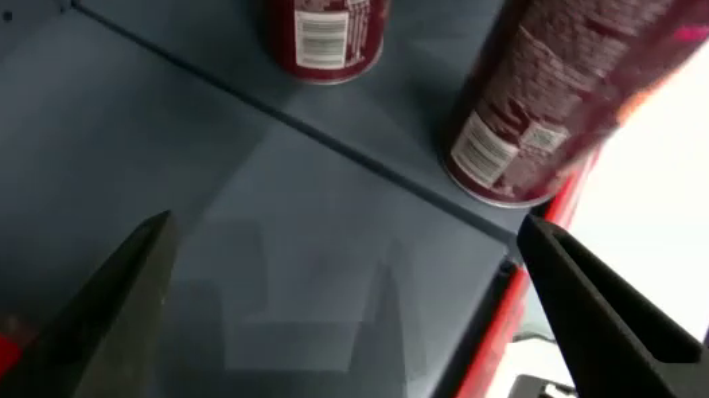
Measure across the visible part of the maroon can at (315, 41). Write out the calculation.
Actual size ≈ 5.9 cm
Edge pixels: (269, 41), (382, 41)
Size in pixels = 382 − 269 = 113 px
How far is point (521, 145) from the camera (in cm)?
17.6
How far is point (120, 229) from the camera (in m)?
0.21
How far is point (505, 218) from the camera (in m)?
0.21
